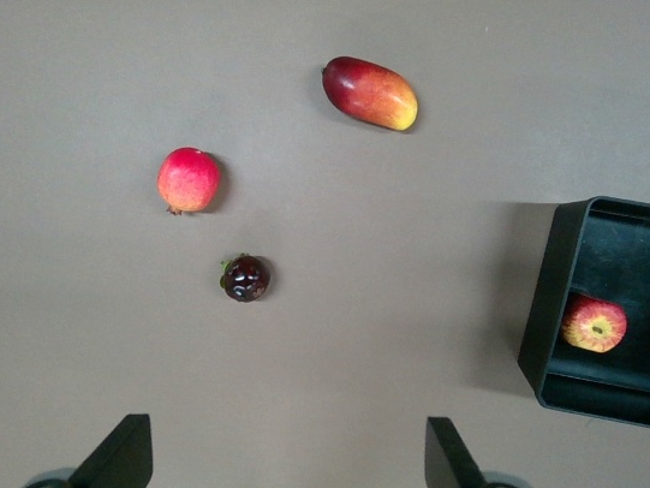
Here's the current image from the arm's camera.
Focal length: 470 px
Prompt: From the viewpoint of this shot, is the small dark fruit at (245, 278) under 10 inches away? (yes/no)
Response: No.

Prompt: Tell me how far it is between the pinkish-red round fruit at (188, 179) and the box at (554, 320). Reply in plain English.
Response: The direct distance between the pinkish-red round fruit at (188, 179) and the box at (554, 320) works out to 17.9 inches.

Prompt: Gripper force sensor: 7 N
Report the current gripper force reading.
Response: The gripper force sensor reads 7 N.

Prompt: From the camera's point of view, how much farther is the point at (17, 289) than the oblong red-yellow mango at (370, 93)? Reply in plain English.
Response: The depth of the point at (17, 289) exceeds that of the oblong red-yellow mango at (370, 93) by 4.6 inches.

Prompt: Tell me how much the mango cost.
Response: I can't tell the mango's price from a photo.

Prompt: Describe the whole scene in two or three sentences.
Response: Three fruit-like items lie spread out on a plain grey surface: an oblong red and yellow one, a round pinkish-red one and a small, dark, glossy one with green at its edge. On the right, a black bin holds a red and yellow apple. Two dark gripper fingers show at the bottom edge.

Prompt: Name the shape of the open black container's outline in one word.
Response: Rectangular

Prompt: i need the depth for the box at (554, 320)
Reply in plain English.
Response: In camera coordinates, the box at (554, 320) has a depth of 20.3 inches.

